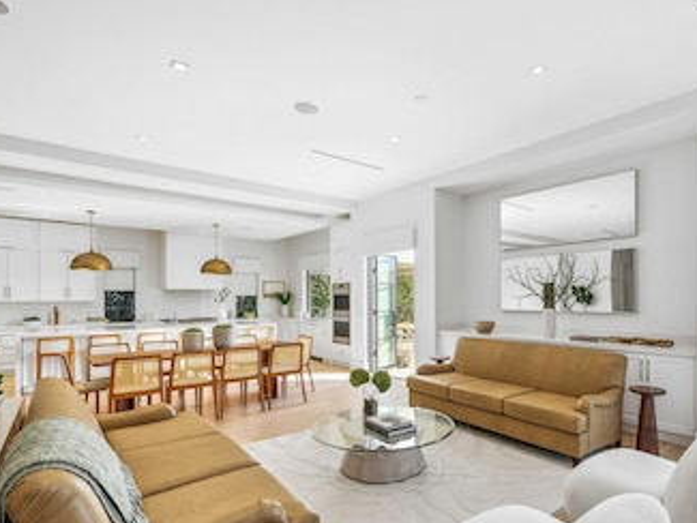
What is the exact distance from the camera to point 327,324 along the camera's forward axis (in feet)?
29.8

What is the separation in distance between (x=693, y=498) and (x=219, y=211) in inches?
273

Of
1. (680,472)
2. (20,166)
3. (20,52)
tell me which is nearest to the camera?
(680,472)

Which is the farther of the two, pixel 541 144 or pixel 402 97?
pixel 541 144

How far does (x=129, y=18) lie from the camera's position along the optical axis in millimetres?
2973

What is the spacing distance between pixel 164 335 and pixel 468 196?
15.7 feet

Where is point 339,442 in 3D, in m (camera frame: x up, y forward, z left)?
(-1.22, 2.94, 0.02)

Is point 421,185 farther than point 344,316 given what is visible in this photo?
No

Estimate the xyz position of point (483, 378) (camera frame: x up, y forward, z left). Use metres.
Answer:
(-1.25, 4.52, -1.48)

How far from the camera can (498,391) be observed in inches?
153

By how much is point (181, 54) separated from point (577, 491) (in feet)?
11.9

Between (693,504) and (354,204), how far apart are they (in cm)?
653

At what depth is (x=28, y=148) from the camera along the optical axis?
5235 millimetres

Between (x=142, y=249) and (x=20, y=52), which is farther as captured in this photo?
(x=142, y=249)

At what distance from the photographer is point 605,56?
9.75ft

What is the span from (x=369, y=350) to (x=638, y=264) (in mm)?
4291

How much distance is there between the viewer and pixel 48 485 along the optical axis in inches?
56.8

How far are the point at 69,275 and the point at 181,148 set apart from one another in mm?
4900

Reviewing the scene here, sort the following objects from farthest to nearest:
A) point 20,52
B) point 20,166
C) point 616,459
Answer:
point 20,166 > point 20,52 > point 616,459

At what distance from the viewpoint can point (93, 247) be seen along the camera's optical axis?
9107 millimetres

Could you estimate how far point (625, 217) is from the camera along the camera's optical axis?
169 inches

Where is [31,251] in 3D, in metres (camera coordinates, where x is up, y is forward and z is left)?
(0.07, 8.69, 5.17)

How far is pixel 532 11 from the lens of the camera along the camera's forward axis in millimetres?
2592
